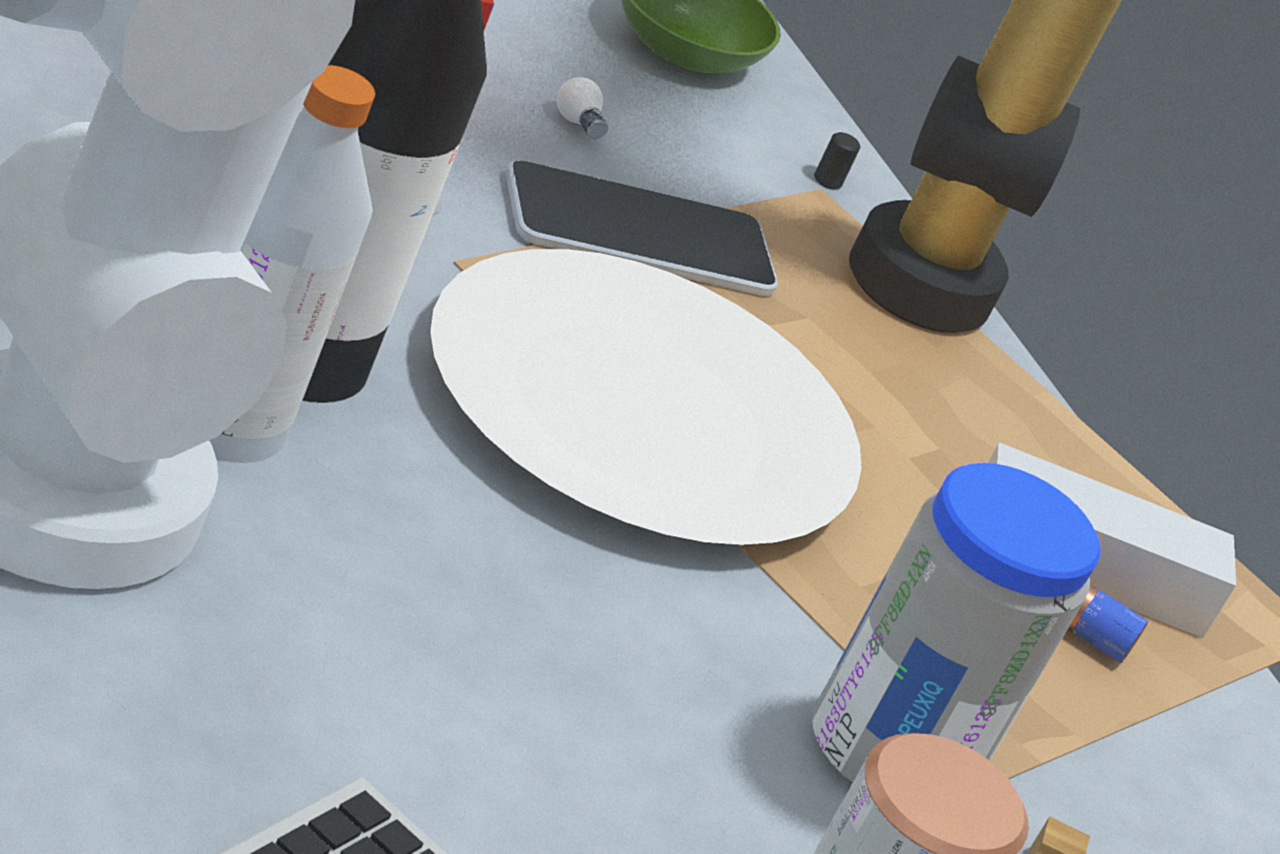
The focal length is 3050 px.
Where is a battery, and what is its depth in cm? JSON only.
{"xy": [1108, 624], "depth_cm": 156.4}
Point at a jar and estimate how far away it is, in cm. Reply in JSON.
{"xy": [961, 617], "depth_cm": 135.0}
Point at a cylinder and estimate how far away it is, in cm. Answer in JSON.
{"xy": [837, 160], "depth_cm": 185.6}
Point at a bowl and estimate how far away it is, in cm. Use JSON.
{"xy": [705, 32], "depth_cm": 196.5}
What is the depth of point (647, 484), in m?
1.54
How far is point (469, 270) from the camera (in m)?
1.61
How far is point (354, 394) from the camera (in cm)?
152.1
